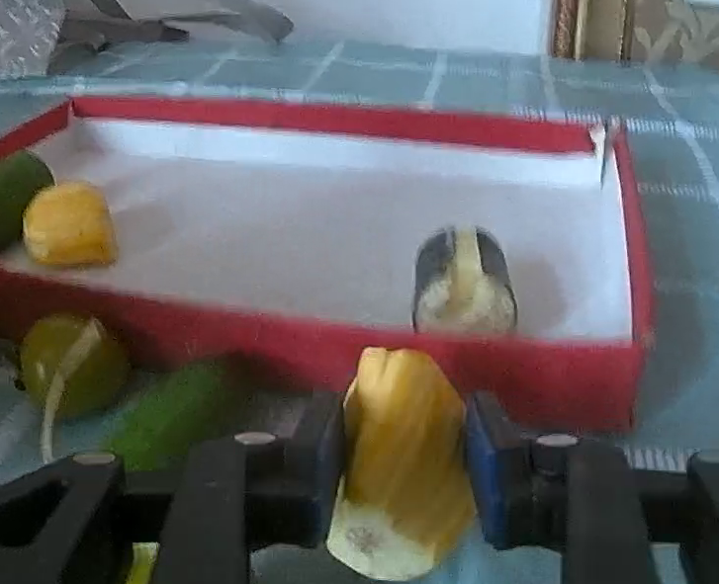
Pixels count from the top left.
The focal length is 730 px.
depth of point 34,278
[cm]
About 23.6 centimeters.

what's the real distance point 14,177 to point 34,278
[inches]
Roughly 4.2 inches.

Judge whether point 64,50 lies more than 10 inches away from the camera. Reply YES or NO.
YES

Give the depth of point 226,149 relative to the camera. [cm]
About 40.0 centimeters from the camera.

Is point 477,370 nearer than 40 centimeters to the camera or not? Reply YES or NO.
YES

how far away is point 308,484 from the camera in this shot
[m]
Close to 0.096 meters.

